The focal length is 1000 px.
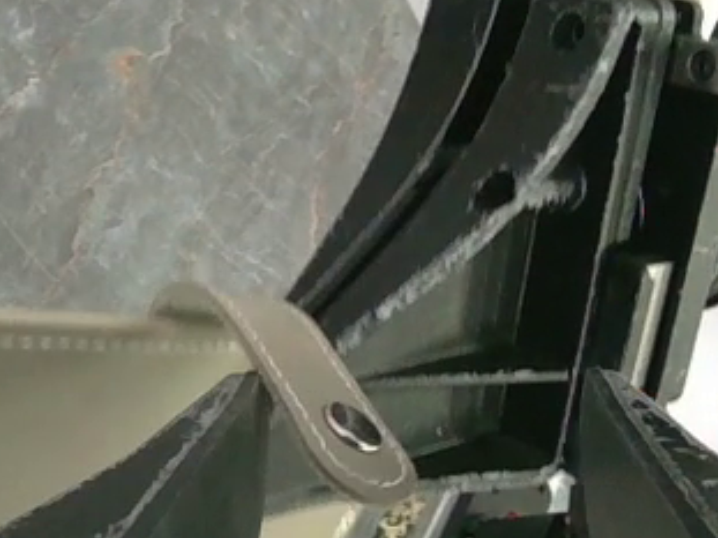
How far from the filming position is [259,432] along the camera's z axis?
0.134m

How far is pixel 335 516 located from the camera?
209mm

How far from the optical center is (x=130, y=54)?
47.7cm

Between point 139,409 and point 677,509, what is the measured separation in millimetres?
100

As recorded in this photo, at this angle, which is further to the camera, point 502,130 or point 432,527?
point 432,527

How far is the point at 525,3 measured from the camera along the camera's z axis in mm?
202

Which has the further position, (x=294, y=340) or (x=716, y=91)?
(x=716, y=91)

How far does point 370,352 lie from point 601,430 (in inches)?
2.71

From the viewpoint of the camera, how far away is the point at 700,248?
0.651ft

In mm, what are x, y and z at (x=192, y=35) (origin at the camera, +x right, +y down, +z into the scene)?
(-83, -117, 512)

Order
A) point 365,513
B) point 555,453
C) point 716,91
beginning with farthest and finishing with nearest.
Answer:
point 365,513
point 555,453
point 716,91

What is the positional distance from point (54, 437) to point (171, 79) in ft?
1.173

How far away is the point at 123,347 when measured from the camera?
0.157 metres

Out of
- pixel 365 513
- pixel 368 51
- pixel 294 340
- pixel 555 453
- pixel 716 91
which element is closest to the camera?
pixel 294 340

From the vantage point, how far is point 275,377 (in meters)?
0.151

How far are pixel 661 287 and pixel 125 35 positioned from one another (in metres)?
0.345

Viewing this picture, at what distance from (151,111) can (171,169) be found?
2.9 centimetres

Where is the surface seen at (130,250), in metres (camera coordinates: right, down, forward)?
(-0.100, -0.008, 0.450)

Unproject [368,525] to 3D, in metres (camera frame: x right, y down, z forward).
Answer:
(0.006, 0.136, 0.533)

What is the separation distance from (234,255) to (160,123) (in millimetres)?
72

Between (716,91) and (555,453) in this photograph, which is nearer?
(716,91)

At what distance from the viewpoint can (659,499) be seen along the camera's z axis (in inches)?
3.71

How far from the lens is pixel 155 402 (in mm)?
167
